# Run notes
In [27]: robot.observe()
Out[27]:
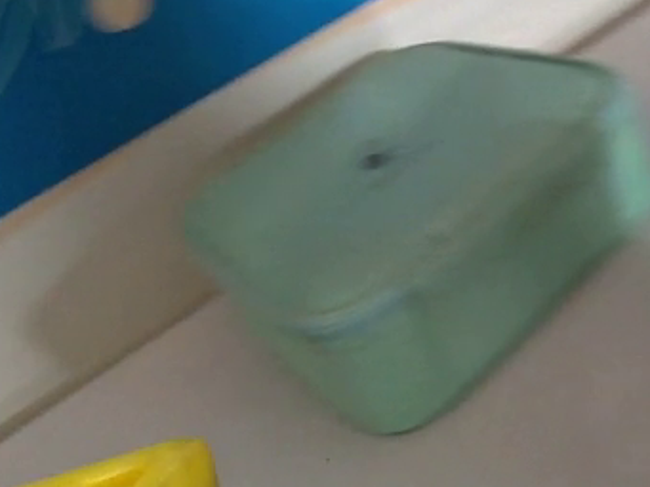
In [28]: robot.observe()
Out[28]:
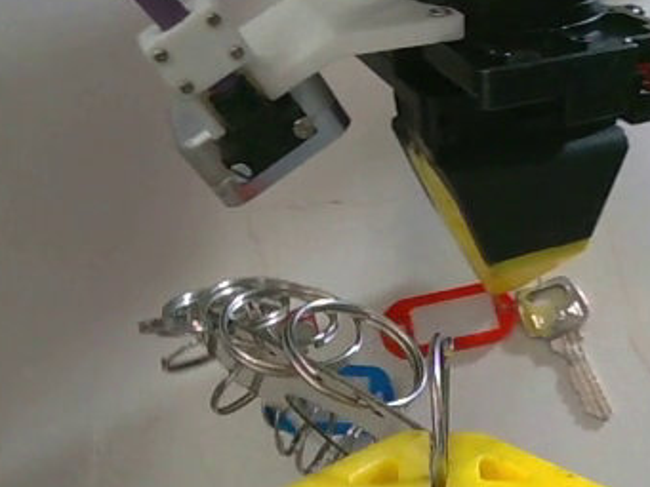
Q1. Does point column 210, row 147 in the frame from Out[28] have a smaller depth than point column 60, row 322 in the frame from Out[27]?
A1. Yes.

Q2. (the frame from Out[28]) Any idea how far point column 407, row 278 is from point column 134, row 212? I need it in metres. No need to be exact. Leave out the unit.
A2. 0.11

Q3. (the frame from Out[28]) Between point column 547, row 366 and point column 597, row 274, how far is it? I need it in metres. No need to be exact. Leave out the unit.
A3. 0.04

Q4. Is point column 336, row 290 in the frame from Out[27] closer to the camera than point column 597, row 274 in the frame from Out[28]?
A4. No.

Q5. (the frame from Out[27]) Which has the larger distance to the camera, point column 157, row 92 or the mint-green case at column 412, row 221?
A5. point column 157, row 92

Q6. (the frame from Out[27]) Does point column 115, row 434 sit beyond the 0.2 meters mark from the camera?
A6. Yes.

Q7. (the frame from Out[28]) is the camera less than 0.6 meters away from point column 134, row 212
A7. Yes.

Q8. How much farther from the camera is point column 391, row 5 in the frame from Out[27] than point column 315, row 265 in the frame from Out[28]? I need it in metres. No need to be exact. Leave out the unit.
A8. 0.32

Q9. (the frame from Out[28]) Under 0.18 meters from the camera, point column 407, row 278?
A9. No.

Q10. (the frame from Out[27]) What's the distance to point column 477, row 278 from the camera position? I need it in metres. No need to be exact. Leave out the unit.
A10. 0.39

